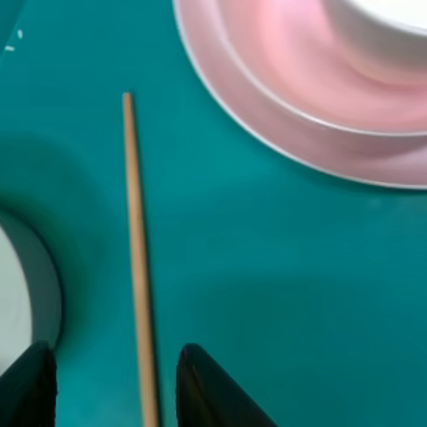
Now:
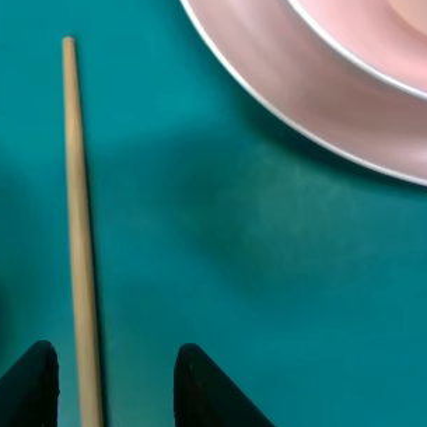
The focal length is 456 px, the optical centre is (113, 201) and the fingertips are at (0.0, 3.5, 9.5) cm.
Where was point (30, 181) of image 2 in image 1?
[104, 195]
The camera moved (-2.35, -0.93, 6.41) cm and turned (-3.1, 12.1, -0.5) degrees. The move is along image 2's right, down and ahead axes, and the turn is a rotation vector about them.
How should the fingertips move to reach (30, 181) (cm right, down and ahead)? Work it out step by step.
Same point in image 1: (104, 195)
Lens distortion: small
Without the rotation = (104, 195) rotated by (3.1, -12.1, 0.5) degrees = (6, 169)
Parallax in x = 6 − 30 = -24 px
Pixels from centre = 6 − 113 = -107 px
Depth = (focal length × move right − pixels from centre × move ahead) / parallax = (456 × (-2.35) − (-107) × 6.41) / (-24) = (-1071.6 − (-685.87)) / (-24) = -385.73 / (-24) = 16.1 cm
Right of the camera = (x − centre x) × depth / focal length = (30 − 113) × 16.1 / 456 = -2.9 cm
Down from the camera = (y − centre y) × depth / focal length = (181 − 201) × 16.1 / 456 = -0.7 cm
Offset = (right, down, depth) − fingertips = (-2.9, -0.7, 16.1) − (0.0, 3.5, 9.5) = (-2.9, -4.2, 6.6) cm
Between the fingers? no
